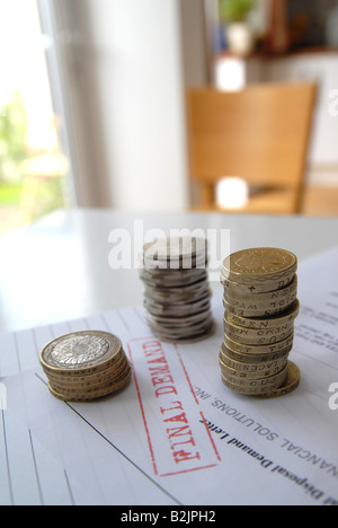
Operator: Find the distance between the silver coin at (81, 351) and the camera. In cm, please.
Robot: approximately 24.1 centimeters
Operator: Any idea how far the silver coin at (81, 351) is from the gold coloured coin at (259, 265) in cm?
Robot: approximately 6.6 centimeters
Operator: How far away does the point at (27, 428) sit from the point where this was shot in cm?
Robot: approximately 22.4 centimeters
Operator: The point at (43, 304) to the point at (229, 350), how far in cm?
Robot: approximately 12.1 centimeters
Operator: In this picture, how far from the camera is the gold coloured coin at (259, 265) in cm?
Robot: approximately 22.5 centimeters
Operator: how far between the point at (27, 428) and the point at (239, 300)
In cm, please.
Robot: approximately 7.7 centimeters
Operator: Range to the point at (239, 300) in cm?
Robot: approximately 22.2 centimeters
